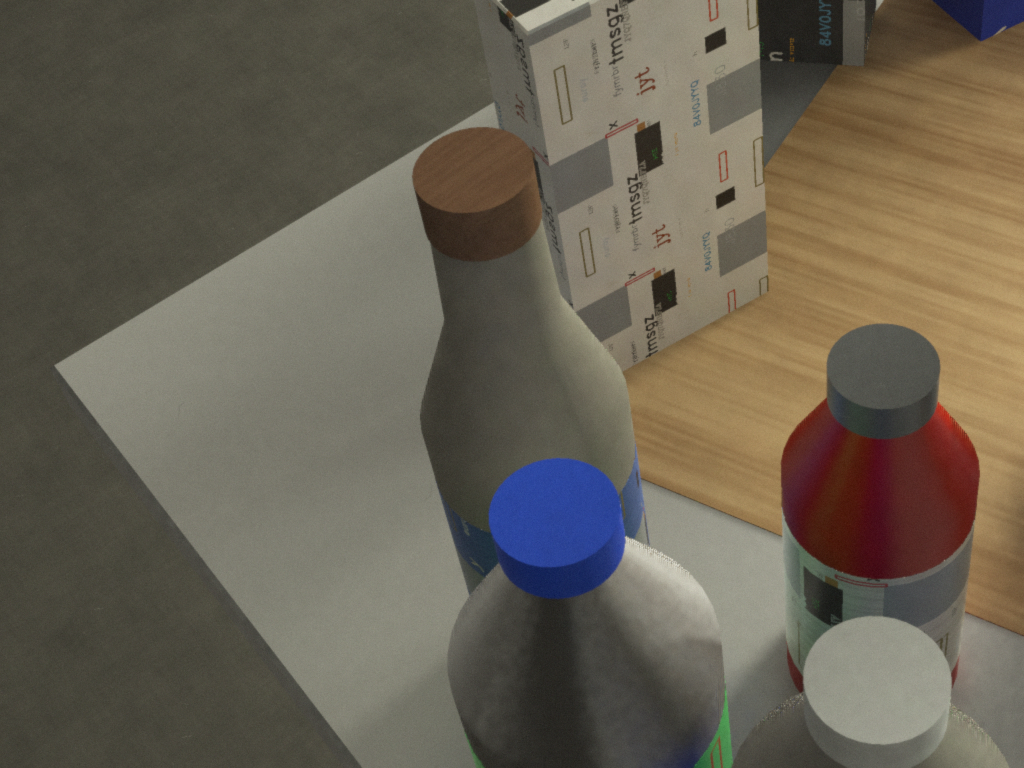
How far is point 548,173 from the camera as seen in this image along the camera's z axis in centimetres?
58.5

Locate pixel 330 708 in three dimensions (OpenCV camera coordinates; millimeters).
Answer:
(-63, 112, 600)

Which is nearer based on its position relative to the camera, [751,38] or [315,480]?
[751,38]

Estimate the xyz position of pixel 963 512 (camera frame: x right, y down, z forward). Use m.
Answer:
(0.127, 0.036, 0.488)

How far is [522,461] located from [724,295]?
22.8cm

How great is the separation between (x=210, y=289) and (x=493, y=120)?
0.490 ft

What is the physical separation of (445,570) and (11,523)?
98.8 centimetres

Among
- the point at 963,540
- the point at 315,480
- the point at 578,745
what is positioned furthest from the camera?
the point at 315,480

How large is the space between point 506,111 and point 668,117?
0.182 ft

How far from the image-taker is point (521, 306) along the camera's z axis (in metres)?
0.442

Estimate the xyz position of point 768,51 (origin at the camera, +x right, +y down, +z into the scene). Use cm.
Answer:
(11.4, -14.8, 77.4)

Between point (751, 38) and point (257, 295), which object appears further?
point (257, 295)

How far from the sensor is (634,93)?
22.78 inches

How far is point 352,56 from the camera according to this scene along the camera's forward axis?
6.123ft

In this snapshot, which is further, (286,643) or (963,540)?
(286,643)

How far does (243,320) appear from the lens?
0.723 metres

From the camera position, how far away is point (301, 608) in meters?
0.628

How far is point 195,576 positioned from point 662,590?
109.0 centimetres

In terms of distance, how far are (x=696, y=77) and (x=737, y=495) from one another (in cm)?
15.2

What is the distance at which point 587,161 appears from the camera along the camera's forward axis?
0.588 m

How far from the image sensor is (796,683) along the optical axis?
578 mm

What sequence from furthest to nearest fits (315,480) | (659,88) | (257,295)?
(257,295)
(315,480)
(659,88)

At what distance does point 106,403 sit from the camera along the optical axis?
70.4 centimetres
